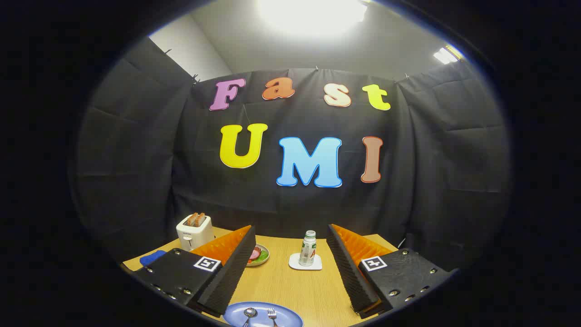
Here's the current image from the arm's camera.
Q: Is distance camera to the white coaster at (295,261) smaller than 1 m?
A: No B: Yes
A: B
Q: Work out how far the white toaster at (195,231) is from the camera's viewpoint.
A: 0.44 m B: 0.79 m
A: A
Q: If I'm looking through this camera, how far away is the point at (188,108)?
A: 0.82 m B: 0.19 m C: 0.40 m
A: A
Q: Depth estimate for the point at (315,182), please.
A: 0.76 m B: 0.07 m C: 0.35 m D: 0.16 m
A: A
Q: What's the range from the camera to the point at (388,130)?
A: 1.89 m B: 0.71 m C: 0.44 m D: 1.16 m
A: B
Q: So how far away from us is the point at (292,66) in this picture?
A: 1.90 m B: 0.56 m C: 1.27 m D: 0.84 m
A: C
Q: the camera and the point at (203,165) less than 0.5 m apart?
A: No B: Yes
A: A
